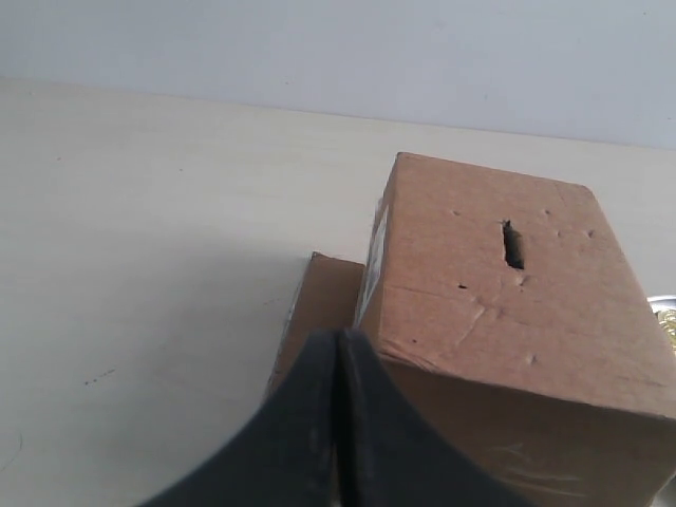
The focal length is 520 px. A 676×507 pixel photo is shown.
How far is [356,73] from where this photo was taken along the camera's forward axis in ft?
2.10

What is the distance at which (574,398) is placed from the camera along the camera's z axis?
0.679ft

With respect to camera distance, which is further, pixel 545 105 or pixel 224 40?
pixel 545 105

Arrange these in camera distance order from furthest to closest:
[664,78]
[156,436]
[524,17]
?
[664,78] → [524,17] → [156,436]

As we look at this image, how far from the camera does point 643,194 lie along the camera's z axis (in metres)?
0.59

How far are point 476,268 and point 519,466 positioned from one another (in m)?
0.09

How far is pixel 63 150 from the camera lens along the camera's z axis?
0.52 metres

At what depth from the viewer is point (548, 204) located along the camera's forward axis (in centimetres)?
33.1

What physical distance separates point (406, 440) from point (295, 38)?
0.60 m

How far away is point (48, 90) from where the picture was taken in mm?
628

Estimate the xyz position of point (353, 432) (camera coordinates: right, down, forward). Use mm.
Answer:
(3, 30, 78)

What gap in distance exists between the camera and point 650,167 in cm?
65.3

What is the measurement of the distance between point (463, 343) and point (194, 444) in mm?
161

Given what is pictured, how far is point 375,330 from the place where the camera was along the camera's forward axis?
0.756ft

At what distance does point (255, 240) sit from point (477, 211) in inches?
7.88

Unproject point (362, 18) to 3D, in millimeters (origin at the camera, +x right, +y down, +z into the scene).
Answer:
(31, -243, 600)

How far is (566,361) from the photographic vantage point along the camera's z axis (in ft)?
0.73

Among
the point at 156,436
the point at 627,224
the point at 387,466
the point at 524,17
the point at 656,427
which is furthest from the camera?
the point at 524,17

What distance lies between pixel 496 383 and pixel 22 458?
0.24m

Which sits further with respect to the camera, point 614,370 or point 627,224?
point 627,224

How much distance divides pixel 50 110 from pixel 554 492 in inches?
23.59

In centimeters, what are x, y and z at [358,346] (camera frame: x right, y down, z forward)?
(0.5, 2.4, 10.6)

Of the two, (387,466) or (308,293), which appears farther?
(308,293)
